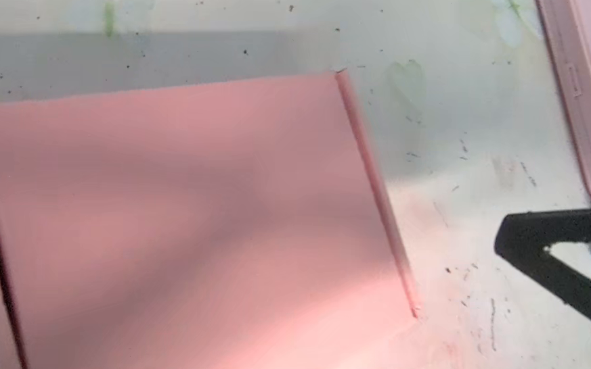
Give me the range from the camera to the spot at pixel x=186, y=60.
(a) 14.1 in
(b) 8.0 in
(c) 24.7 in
(b)
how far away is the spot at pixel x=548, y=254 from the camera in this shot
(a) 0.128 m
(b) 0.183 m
(b)
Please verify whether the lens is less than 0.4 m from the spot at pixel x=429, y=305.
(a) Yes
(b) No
(a)
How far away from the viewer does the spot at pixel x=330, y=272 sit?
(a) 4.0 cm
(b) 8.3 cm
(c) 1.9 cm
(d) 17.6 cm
(d)
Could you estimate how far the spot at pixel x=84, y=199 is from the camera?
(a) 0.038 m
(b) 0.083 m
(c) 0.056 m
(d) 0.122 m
(d)
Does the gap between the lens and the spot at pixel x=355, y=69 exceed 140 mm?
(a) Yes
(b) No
(a)
